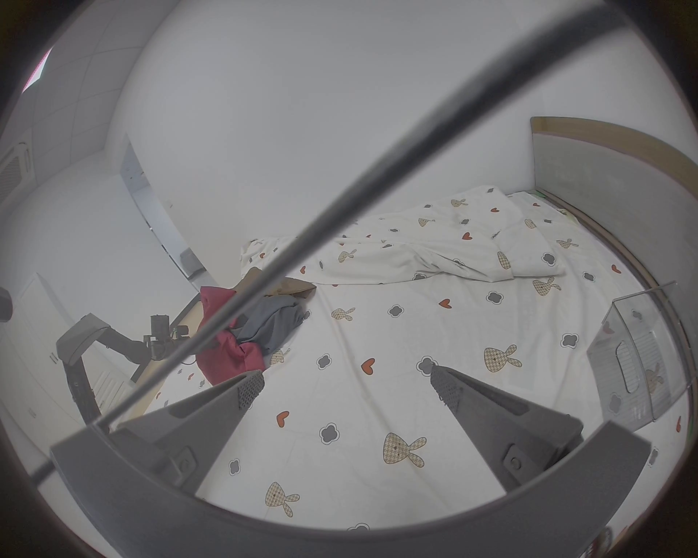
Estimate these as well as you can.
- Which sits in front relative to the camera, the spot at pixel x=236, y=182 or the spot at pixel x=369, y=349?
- the spot at pixel x=369, y=349
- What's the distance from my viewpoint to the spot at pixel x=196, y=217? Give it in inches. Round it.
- approximately 55 inches
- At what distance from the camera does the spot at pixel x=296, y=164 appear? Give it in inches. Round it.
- approximately 39 inches
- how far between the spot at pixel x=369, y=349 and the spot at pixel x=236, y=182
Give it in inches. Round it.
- approximately 54 inches
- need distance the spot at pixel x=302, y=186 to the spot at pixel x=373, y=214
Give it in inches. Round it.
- approximately 19 inches
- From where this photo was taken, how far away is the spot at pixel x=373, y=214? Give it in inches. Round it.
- approximately 42 inches
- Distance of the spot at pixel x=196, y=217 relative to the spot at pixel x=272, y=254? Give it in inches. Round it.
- approximately 42 inches
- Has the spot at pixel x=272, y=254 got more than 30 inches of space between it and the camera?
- yes
